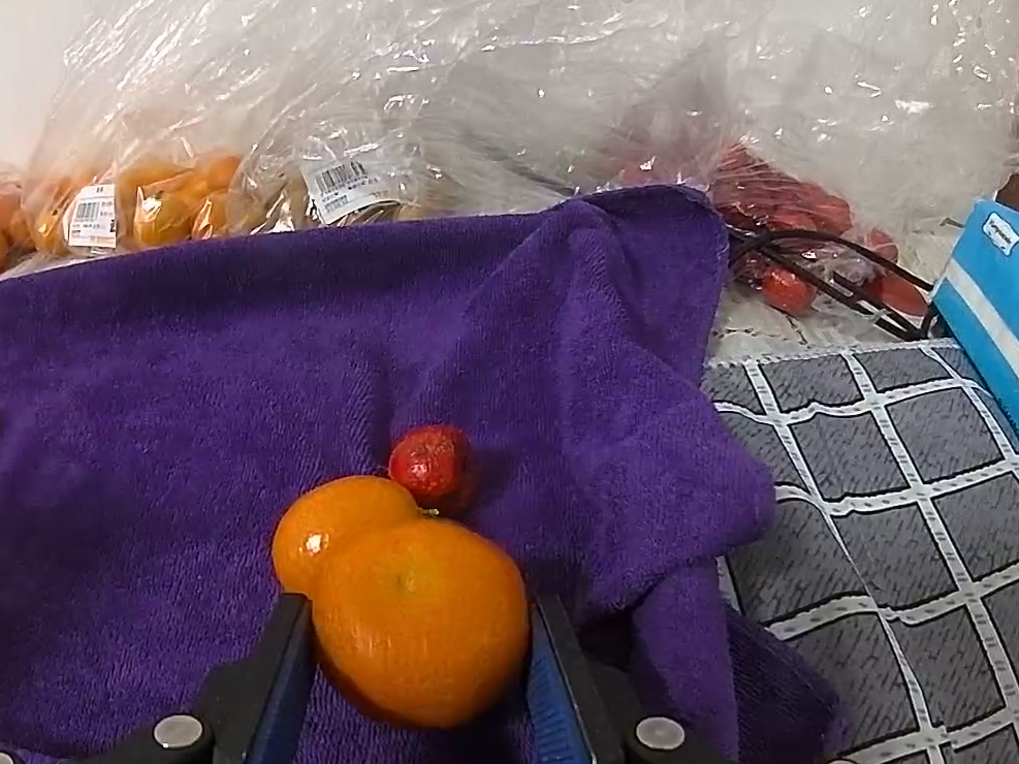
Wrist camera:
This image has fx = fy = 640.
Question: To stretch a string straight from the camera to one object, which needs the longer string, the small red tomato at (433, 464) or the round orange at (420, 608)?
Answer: the small red tomato

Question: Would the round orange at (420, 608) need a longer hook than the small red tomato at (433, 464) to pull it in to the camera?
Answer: no

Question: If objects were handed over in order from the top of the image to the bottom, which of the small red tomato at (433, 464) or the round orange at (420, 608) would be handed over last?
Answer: the round orange

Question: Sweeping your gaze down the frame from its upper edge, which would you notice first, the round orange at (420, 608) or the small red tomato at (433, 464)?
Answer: the small red tomato

